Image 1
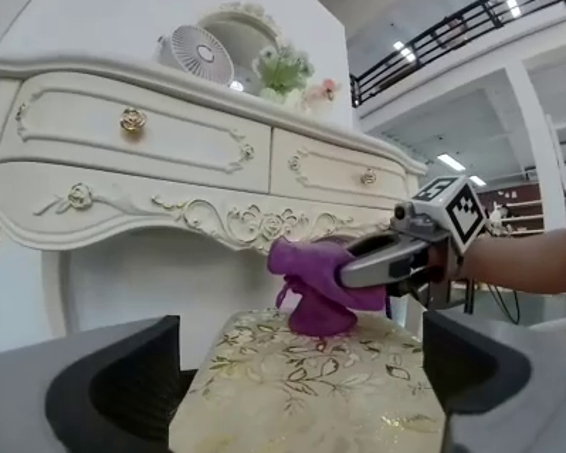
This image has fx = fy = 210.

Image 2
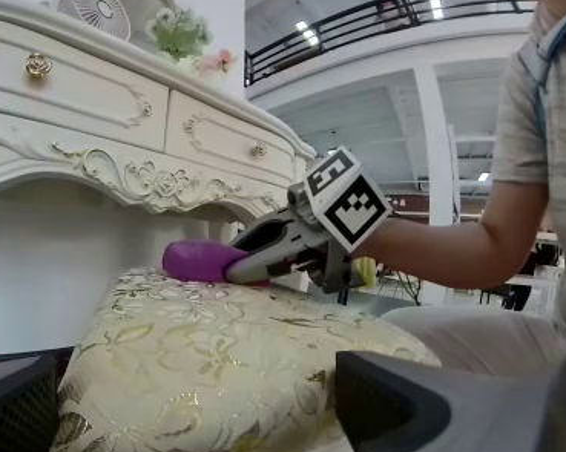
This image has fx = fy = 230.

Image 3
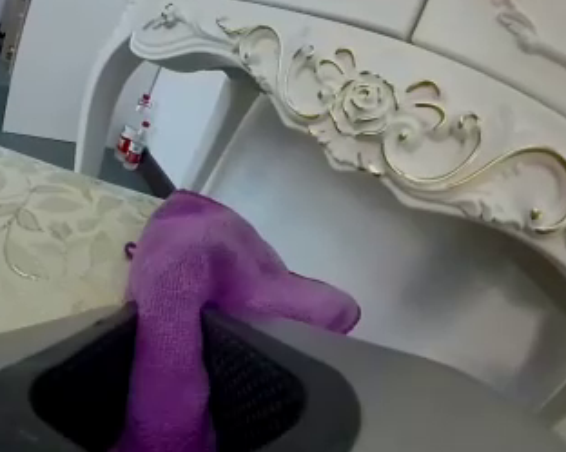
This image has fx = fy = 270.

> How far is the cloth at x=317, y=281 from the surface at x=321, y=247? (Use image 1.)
3.6 centimeters
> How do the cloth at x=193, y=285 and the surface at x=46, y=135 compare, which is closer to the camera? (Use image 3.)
the cloth at x=193, y=285
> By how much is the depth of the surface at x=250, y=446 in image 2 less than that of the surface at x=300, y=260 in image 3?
62.2 centimeters
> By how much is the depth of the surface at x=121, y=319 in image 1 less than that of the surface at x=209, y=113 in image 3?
26.8 centimeters
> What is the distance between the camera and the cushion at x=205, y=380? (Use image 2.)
8.3 centimeters
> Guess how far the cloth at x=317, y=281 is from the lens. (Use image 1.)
20.9 centimeters
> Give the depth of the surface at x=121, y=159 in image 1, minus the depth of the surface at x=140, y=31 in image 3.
-4.6 centimeters
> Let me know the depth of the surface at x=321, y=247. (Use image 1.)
22.0 centimeters
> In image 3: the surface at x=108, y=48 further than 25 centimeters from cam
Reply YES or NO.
YES
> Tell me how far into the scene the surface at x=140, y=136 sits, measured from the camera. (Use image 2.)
28.5 centimeters
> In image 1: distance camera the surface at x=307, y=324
23.1 centimeters
